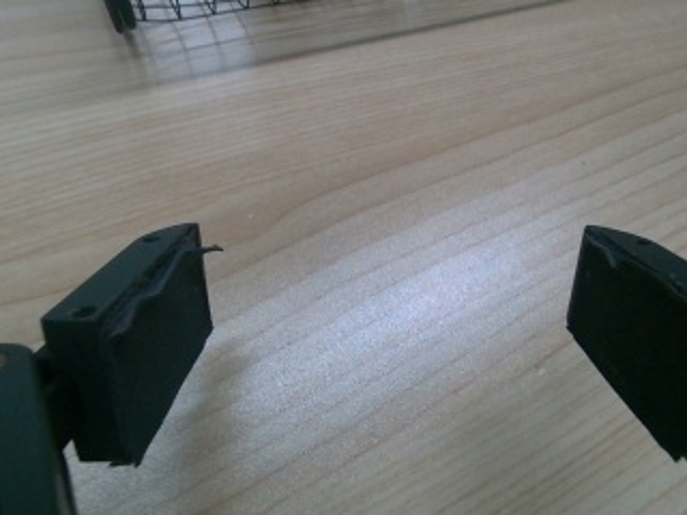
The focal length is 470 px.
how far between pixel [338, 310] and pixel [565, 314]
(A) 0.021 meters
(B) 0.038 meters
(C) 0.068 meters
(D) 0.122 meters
(C)
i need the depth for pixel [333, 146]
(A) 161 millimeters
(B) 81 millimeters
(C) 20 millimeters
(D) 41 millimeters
(A)
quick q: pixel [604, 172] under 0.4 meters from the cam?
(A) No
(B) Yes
(B)
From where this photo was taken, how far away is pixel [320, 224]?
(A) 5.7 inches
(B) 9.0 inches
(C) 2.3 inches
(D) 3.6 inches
(A)
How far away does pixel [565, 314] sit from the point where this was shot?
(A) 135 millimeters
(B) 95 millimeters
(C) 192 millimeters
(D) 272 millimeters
(A)
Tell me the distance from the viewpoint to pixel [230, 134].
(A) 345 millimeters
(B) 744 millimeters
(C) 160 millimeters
(C)
